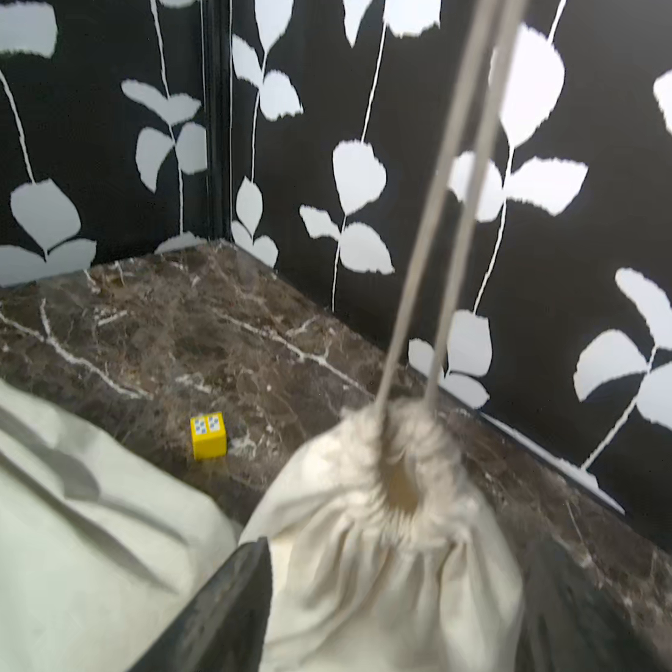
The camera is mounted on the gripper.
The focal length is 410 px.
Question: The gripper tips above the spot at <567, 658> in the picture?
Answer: Yes.

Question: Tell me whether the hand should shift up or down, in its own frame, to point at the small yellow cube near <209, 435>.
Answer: It's down in the gripper's frame.

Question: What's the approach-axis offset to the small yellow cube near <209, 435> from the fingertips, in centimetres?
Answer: Approx. 24.5 cm.

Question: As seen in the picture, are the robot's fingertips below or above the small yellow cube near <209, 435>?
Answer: In the picture, the robot's fingertips are below the small yellow cube near <209, 435>.

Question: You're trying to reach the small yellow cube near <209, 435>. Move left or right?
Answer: The answer is left.

